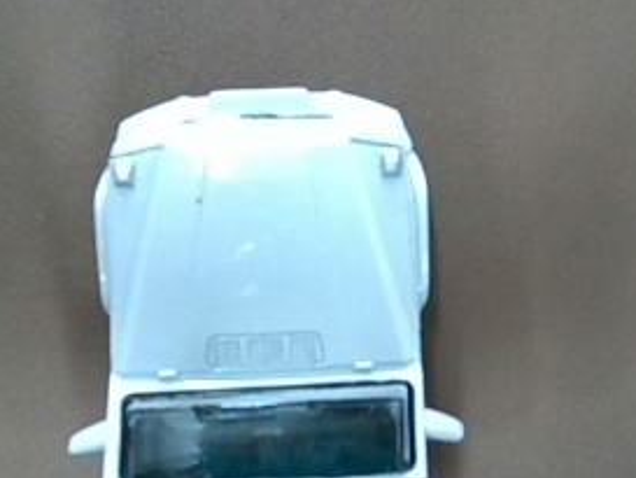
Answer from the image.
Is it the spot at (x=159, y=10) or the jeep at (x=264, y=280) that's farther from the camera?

the spot at (x=159, y=10)

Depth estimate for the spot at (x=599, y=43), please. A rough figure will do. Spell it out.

fifteen centimetres

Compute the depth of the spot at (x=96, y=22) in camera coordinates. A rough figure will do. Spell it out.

fifteen centimetres

